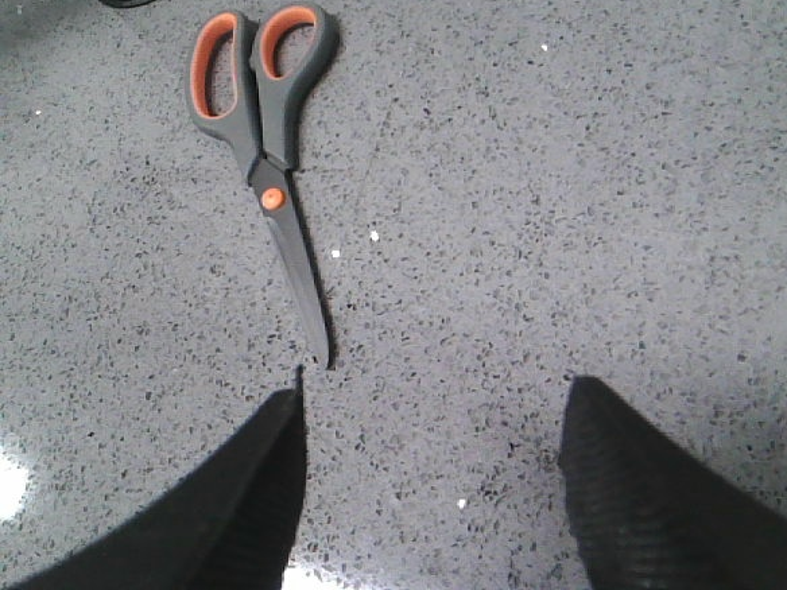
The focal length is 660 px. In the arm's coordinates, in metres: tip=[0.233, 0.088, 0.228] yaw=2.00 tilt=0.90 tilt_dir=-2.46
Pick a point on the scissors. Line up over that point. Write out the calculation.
Scissors: pixel (262, 119)
Spot straight below the gripper: (549, 510)
Gap right in the image ~ -0.109 m
Gap up in the image ~ 0.174 m
Image right, in the arm's axes = (cos(yaw), sin(yaw)) = (cos(2.00), sin(2.00)) = (-0.416, 0.909)
Image up, in the arm's axes = (-sin(yaw), cos(yaw)) = (-0.909, -0.416)
Move = gap right * image right + gap up * image up = -0.109 * (-0.416, 0.909) + 0.174 * (-0.909, -0.416) = (-0.113, -0.171) m
Goal = tip + move = (0.233, 0.088) + (-0.113, -0.171) = (0.120, -0.083) m
Length of the move = sqrt((-0.113)**2 + (-0.171)**2) = 0.205 m
Lined up before moving (within 0.02 m)? 0.205 >= 0.02, so no
